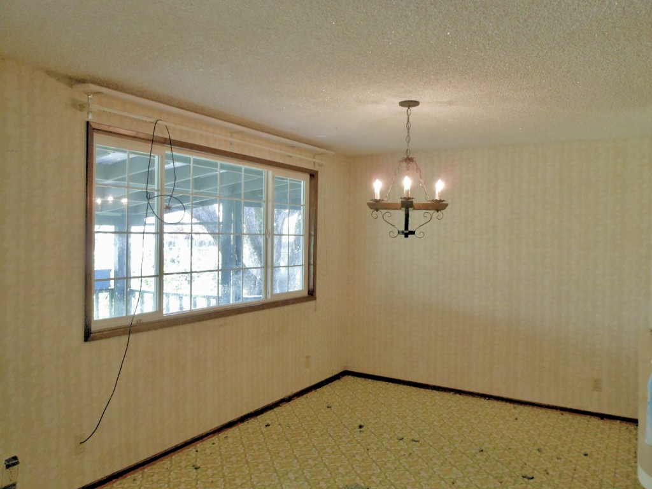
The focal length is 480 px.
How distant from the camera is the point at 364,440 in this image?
361 centimetres

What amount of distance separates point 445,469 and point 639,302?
2.28 metres

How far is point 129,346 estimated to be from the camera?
3.11m

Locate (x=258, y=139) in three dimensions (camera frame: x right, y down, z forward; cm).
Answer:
(-58, -90, 410)

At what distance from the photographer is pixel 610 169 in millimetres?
4117

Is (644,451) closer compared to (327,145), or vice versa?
(644,451)

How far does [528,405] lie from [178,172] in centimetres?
369

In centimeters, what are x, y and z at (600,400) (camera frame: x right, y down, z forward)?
(240, 136, 418)

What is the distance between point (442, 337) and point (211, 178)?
9.07 ft

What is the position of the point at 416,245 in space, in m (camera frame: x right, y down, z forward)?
(0.95, 0.01, 4.99)

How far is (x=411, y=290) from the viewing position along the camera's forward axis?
16.5 feet

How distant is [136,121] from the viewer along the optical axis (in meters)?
3.10

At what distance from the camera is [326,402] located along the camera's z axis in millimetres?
4457

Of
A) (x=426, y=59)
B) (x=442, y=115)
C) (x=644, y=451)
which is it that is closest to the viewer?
(x=426, y=59)

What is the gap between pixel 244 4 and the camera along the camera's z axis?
178 cm

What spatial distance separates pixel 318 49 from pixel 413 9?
548 millimetres

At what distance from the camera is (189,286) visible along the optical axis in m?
3.60

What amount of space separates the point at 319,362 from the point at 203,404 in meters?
1.58

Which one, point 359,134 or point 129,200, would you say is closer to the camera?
point 129,200

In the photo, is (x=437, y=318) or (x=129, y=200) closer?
(x=129, y=200)

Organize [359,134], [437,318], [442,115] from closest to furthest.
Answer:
[442,115] → [359,134] → [437,318]

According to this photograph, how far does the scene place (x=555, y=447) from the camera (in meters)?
3.53

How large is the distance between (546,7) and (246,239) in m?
2.90
